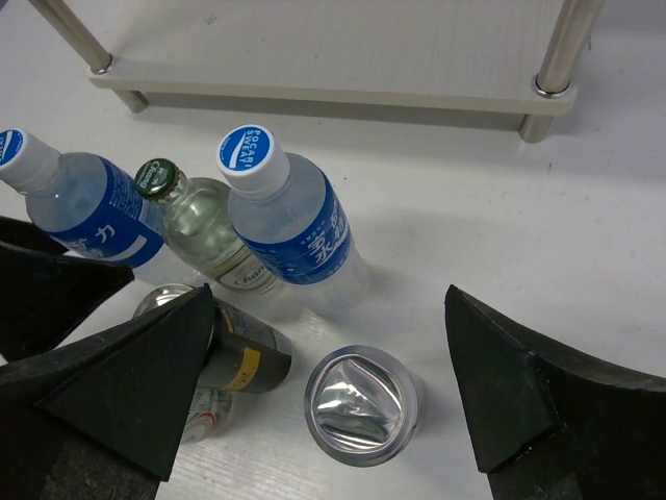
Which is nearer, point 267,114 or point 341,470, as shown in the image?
point 341,470

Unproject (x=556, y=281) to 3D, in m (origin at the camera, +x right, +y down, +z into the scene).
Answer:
(0.179, 0.028, 0.340)

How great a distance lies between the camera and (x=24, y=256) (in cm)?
22.1

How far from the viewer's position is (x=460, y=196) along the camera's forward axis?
0.384m

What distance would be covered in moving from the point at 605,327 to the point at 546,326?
43mm

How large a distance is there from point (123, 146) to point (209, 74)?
0.517 feet

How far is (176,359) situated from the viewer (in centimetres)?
11.9

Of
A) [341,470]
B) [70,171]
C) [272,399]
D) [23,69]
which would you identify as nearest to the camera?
[70,171]

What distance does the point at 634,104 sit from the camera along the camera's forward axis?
1.270ft

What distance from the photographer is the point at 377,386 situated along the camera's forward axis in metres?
0.195

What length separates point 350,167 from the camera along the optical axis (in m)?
0.419

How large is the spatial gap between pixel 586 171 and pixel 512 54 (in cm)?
12.5

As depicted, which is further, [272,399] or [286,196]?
[272,399]

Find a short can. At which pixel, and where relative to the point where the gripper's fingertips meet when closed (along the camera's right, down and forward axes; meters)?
[359,404], offset (0.014, 0.056, 0.044)

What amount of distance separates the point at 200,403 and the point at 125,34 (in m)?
0.420

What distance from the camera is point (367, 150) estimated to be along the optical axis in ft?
1.385

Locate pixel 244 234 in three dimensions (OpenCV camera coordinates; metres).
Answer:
(-0.053, -0.007, 0.224)

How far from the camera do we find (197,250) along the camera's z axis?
28.4 centimetres
